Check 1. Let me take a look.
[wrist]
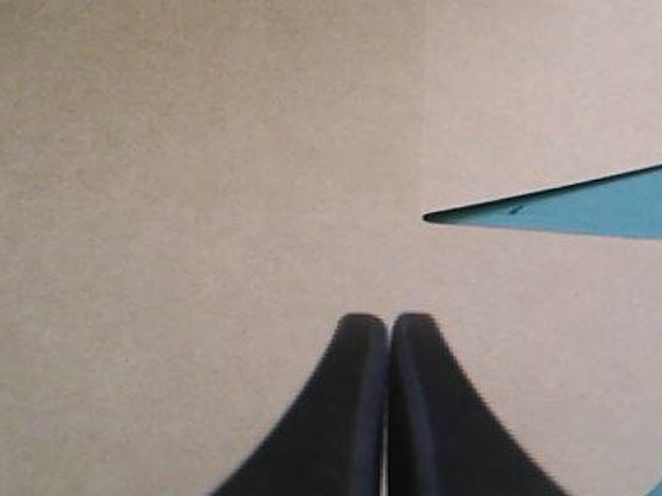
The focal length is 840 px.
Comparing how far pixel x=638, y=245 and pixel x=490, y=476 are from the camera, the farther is pixel x=638, y=245.
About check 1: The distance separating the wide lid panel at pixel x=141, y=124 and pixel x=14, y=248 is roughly 5.4 centimeters.
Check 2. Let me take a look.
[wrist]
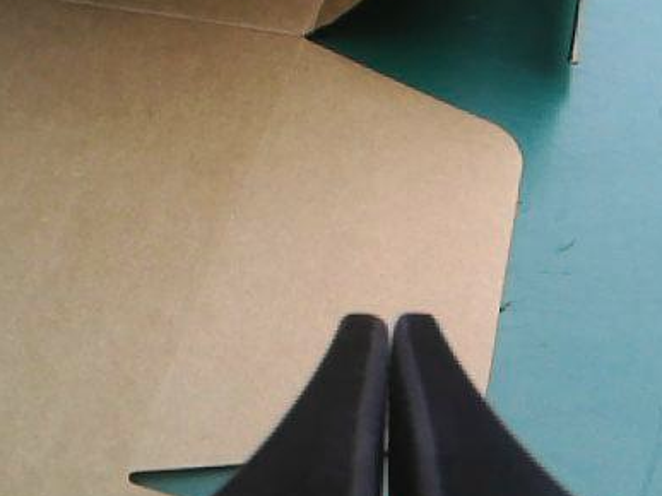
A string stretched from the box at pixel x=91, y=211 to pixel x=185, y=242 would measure 3.7 centimeters.
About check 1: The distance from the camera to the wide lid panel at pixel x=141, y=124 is 27.8 centimeters.
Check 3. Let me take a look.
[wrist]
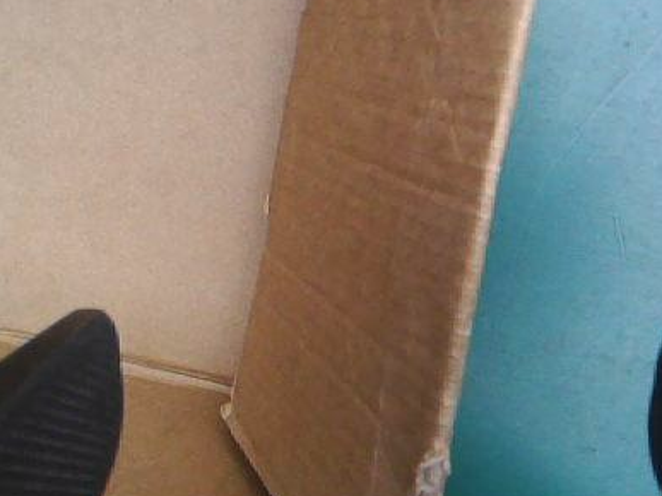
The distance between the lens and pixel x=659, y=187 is 24.2 centimeters.
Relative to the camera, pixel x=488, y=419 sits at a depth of 26.2 centimeters.
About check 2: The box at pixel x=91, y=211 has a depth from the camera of 30.2 centimeters.
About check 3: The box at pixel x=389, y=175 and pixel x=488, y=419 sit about 11.6 centimeters from each other.
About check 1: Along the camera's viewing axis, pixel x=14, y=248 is 26.1 centimeters out.
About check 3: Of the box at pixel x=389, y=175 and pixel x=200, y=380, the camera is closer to the box at pixel x=389, y=175.
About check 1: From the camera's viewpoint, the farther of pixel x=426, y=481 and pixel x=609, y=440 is pixel x=609, y=440.
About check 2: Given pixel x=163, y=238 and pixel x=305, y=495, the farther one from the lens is pixel x=163, y=238.
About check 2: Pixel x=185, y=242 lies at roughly 29.4 centimeters from the camera.
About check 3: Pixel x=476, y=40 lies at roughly 14.7 centimeters from the camera.
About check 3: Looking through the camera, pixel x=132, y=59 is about 26.2 centimeters away.
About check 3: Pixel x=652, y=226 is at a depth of 24.4 centimeters.
